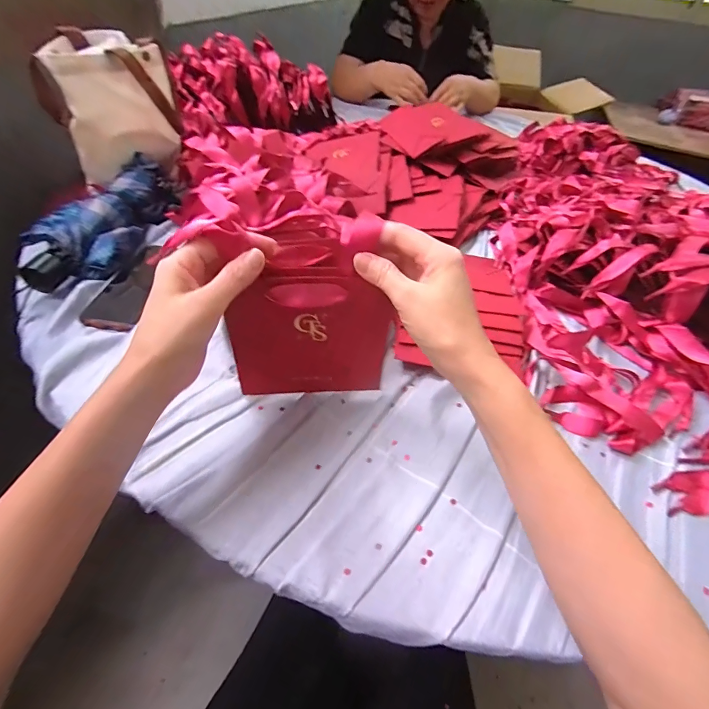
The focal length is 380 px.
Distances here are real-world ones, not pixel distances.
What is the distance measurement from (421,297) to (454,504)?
0.190m

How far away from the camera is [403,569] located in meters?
0.295

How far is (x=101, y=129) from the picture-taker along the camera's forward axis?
541 millimetres

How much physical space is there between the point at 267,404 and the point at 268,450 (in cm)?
5.3

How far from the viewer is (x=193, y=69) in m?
0.713

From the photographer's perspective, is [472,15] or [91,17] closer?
[91,17]

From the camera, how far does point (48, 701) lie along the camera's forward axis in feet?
2.738

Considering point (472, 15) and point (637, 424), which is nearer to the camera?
point (637, 424)

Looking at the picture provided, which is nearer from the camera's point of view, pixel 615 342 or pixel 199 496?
pixel 199 496

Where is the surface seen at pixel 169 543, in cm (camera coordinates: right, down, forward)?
(-49.5, 50.4, 102.0)

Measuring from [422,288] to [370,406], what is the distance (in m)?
0.170

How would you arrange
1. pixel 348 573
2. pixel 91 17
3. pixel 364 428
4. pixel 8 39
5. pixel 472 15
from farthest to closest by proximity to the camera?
1. pixel 472 15
2. pixel 91 17
3. pixel 8 39
4. pixel 364 428
5. pixel 348 573

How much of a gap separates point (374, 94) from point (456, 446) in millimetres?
1058

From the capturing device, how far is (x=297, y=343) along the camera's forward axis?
347 millimetres

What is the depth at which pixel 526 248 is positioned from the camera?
1.757 ft

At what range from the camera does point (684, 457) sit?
1.262 ft

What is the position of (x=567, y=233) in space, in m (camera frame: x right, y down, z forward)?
(0.282, -0.160, 0.506)

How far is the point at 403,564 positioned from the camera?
11.70 inches

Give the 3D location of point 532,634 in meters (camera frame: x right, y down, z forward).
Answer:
(0.127, 0.200, 0.273)

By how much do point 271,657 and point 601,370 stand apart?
0.512m

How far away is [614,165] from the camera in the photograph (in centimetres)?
83.8

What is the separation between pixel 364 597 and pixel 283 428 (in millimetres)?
158

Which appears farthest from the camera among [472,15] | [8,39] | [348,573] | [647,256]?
[472,15]
